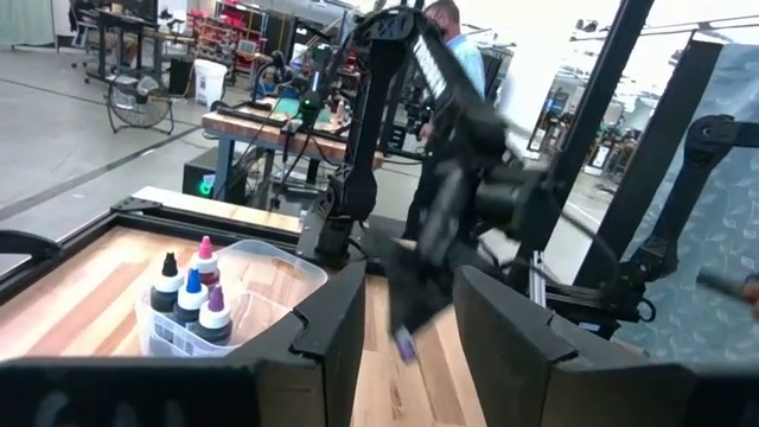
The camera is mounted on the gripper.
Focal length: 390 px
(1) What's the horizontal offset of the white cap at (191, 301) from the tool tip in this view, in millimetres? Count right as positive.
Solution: -201
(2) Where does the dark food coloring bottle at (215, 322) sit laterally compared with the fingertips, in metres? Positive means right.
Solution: -0.169
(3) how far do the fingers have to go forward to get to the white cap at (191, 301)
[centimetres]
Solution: 23.2
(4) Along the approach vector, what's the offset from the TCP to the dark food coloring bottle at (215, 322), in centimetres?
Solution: 20.9
